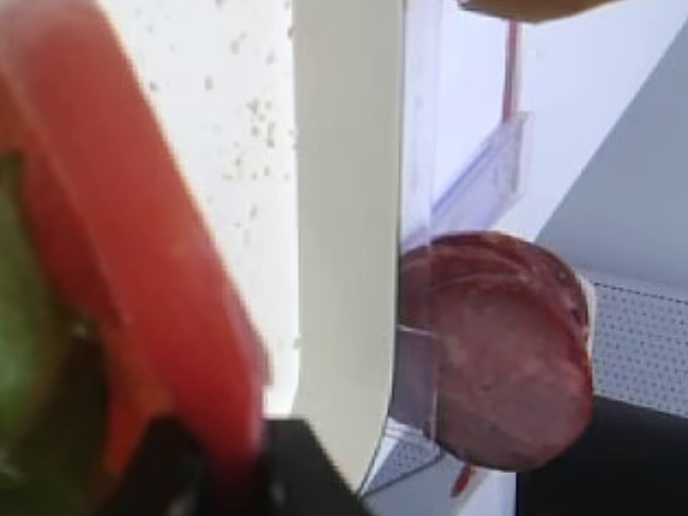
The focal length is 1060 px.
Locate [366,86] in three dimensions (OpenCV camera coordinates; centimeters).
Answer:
(0.5, -4.0, 25.0)

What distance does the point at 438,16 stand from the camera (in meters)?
0.25

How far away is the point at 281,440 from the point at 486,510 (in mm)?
368

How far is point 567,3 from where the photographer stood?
0.835 ft

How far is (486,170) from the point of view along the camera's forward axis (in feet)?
1.36

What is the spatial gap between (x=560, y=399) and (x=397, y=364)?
0.142ft

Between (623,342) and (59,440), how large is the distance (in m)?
1.76

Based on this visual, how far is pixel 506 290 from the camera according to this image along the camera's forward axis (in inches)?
11.35

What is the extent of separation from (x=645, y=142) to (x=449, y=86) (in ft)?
4.82

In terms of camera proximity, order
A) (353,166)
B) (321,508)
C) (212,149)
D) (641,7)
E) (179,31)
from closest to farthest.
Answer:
1. (321,508)
2. (179,31)
3. (212,149)
4. (353,166)
5. (641,7)

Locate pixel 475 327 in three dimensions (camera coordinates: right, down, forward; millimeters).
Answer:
(35, 19, 293)

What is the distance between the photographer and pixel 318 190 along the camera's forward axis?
10.42 inches

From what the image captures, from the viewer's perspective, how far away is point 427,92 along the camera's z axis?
0.848 feet

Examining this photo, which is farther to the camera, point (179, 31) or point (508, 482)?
point (508, 482)

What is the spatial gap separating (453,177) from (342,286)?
12.7 centimetres

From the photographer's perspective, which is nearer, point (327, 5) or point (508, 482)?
point (327, 5)

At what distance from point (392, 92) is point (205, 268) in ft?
0.50

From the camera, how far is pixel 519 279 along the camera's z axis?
29.1 centimetres

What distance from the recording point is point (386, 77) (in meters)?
0.25

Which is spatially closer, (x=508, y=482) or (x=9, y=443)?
(x=9, y=443)

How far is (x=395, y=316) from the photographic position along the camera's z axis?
281mm

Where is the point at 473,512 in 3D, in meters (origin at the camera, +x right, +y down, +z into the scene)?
(0.053, 0.106, 0.454)

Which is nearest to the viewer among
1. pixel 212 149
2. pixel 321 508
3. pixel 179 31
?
pixel 321 508
